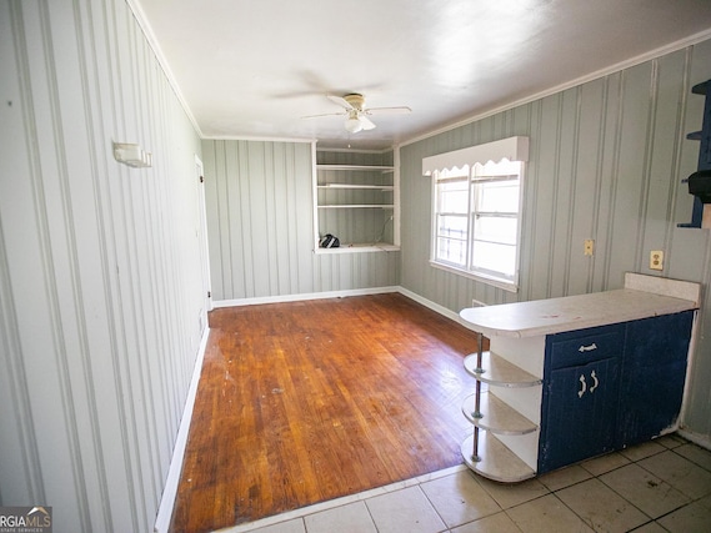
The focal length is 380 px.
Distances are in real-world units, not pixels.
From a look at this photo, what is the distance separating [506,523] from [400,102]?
129 inches

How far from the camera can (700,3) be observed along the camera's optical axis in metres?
1.73

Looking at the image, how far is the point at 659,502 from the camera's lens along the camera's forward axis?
1799mm

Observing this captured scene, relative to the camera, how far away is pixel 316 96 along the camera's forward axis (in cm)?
330

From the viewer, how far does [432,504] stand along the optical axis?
186 centimetres

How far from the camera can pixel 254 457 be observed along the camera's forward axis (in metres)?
2.28

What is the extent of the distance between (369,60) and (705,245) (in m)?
2.33

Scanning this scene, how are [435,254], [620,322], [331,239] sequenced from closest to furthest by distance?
[620,322] → [435,254] → [331,239]

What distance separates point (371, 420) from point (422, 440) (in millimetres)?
407

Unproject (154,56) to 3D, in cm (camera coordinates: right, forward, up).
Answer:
(-119, 230, 125)

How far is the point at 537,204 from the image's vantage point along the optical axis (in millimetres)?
3287

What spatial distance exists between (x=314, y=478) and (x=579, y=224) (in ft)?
8.61

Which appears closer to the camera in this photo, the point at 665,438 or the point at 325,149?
the point at 665,438

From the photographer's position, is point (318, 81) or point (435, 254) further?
point (435, 254)

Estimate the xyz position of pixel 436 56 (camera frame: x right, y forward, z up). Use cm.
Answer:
(53, 239, 135)

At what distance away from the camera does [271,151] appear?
5542mm

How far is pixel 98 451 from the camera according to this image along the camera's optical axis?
1.22m

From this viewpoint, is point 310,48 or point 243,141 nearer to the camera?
point 310,48

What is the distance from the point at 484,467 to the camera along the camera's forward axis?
2.02 meters

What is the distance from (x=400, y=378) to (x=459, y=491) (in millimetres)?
1313

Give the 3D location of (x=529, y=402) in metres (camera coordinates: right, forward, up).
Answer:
(0.94, 1.98, -0.73)

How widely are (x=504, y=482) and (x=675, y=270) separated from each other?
1664 mm

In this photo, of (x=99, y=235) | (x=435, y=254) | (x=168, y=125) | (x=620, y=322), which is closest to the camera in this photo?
(x=99, y=235)
